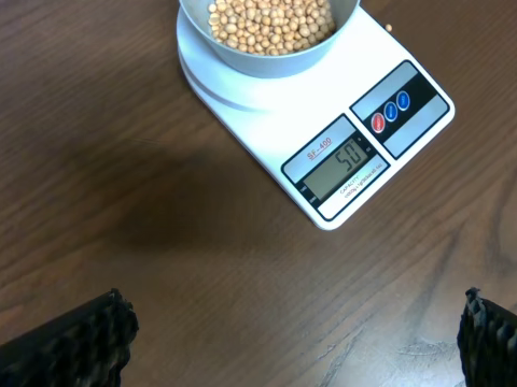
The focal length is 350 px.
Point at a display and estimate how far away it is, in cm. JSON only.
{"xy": [348, 157], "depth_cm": 26.8}
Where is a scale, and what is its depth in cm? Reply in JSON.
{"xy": [332, 124], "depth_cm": 26.9}
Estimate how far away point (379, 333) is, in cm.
25.9
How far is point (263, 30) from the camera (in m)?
0.248
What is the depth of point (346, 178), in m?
0.266
